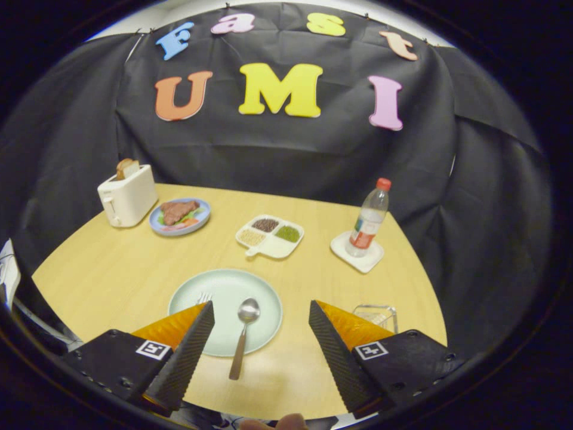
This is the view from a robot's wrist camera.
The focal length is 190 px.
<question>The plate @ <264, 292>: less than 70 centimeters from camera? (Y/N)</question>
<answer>Y</answer>
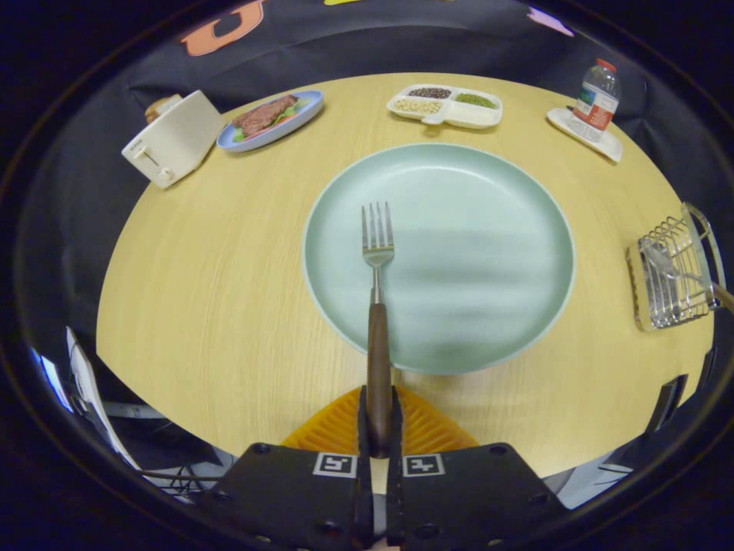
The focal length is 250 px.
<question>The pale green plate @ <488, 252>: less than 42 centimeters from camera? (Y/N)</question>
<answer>Y</answer>
